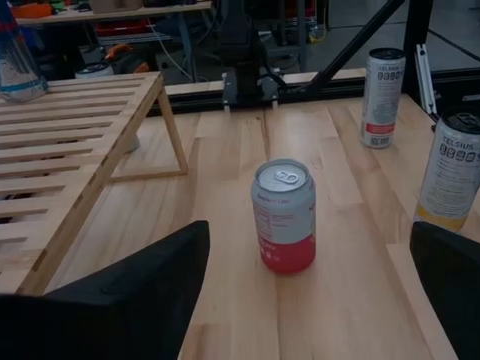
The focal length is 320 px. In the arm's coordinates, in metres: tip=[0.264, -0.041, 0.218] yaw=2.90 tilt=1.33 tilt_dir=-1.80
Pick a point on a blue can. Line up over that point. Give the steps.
Blue can: at (1, 50)
Going straight down, the gripper lands: below the picture
Gap right in the picture: about -0.334 m
Gap up in the picture: about 0.301 m
Picture right, in the arm's axes = (cos(yaw), sin(yaw)) = (cos(2.90), sin(2.90)) = (-0.971, 0.239)
Picture up, in the arm's axes = (-sin(yaw), cos(yaw)) = (-0.239, -0.971)
Move = gap right * picture right + gap up * picture up = -0.334 * (-0.971, 0.239) + 0.301 * (-0.239, -0.971) = (0.252, -0.372) m
Target = tip + move = (0.264, -0.041) + (0.252, -0.372) = (0.516, -0.413) m
Distance to move = sqrt(0.252^2 + (-0.372)^2) = 0.449 m
Already lined up (within 0.02 m)? 0.449 >= 0.02, so no
